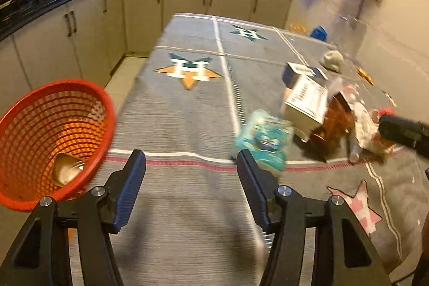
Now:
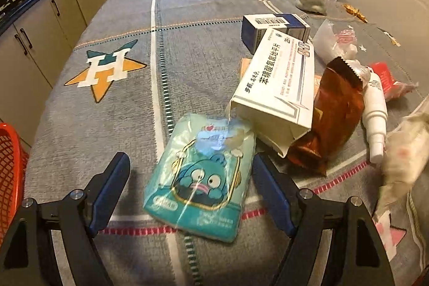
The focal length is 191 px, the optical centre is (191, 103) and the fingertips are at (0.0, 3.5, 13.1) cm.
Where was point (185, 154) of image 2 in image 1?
[259, 127]
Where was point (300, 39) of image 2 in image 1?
[320, 85]
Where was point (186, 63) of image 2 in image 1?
[248, 83]
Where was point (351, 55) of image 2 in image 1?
[351, 100]
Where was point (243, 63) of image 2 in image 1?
[286, 91]
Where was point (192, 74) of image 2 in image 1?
[253, 90]
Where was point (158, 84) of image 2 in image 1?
[232, 90]
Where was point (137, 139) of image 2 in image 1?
[222, 118]
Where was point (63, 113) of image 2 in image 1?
[159, 89]
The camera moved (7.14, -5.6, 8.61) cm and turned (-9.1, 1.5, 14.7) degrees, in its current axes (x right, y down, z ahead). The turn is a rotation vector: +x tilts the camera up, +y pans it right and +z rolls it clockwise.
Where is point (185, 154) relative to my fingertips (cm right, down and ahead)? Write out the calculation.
Match in image 1: (259, 127)
Lens distortion: small
Without the rotation = (259, 127) rotated by (9.1, -1.5, -14.7) degrees = (253, 80)
Shift in y = 80 - 154 = -74 px
Pixels from centre = 80 - 103 = -23 px
Depth = (focal length * move down - pixels from centre * move ahead) / shift = (191 * (-5.6) - (-23) * 8.61) / (-74) = (-1069.6 - (-198.03)) / (-74) = -871.57 / (-74) = 11.8 cm
Right of the camera = (x - centre x) * depth / focal length = (185 - 191) * 11.8 / 191 = -0.4 cm
Down from the camera = (y - centre y) * depth / focal length = (154 - 103) * 11.8 / 191 = 3.2 cm
From the fingertips = (right, down, depth) - fingertips = (-0.4, 3.2, 11.8) - (0.0, 3.5, 13.1) = (-0.4, -0.3, -1.3) cm
Between the fingers? yes
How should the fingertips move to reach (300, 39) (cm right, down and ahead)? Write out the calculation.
Match in image 1: (320, 85)
Lens distortion: too large to triangulate
Estimated depth ≈ 19.2 cm
Right of the camera ≈ 13.1 cm
Down from the camera ≈ -7.7 cm
From the fingertips = (right, down, depth) - fingertips = (13.1, -7.7, 19.2) - (0.0, 3.5, 13.1) = (13.1, -11.2, 6.1) cm
Between the fingers? no
